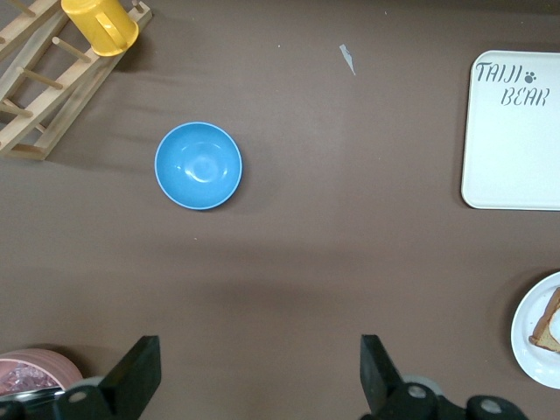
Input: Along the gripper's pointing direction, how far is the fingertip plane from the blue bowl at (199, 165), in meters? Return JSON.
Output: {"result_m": 0.406}
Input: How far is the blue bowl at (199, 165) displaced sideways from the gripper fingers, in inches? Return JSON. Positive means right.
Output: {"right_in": -5.1}
